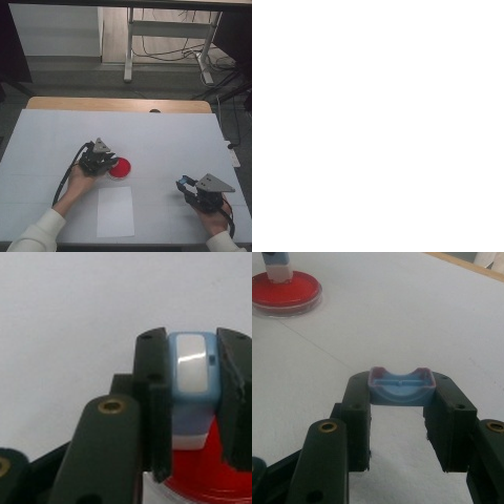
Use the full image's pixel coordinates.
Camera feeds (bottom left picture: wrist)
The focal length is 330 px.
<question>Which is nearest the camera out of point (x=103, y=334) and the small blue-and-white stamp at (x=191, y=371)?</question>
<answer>For point (x=103, y=334) versus the small blue-and-white stamp at (x=191, y=371), closer to the camera is the small blue-and-white stamp at (x=191, y=371).</answer>
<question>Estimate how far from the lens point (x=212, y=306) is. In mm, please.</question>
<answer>Seen from the camera, point (x=212, y=306) lies at a depth of 179mm.</answer>
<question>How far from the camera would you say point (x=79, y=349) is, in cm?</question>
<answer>In this image, the depth of point (x=79, y=349) is roughly 17.2cm.</answer>
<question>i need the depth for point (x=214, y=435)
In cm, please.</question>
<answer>The depth of point (x=214, y=435) is 12.3cm.</answer>
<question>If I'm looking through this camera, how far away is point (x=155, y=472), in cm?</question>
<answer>Along the camera's viewing axis, point (x=155, y=472) is 9.1cm out.</answer>
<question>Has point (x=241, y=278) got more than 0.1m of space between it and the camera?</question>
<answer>yes</answer>
